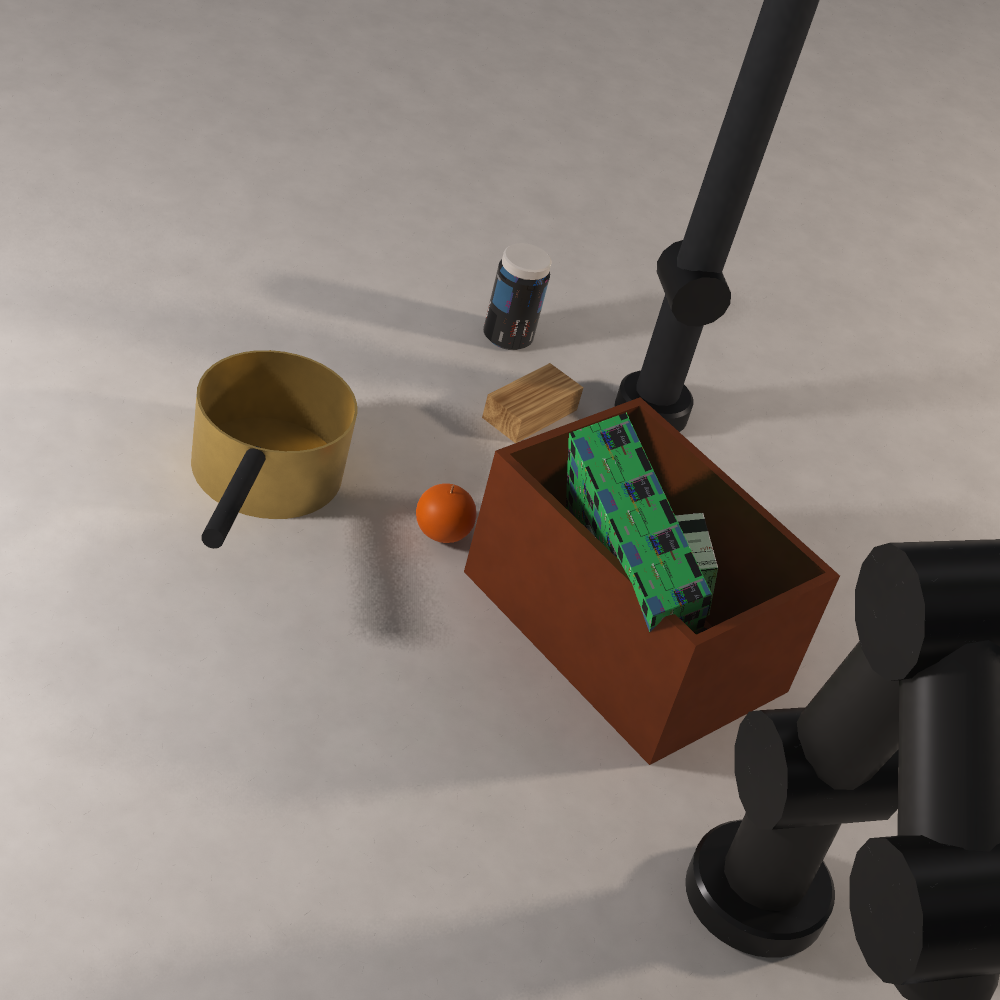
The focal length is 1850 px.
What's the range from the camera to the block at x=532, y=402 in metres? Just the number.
2.14
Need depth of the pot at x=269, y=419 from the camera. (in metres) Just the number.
2.07
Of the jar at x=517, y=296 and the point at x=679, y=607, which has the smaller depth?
point at x=679, y=607
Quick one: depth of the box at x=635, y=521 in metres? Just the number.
1.74
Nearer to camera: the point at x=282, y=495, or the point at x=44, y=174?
point at x=282, y=495
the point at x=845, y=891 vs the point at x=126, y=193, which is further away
point at x=126, y=193
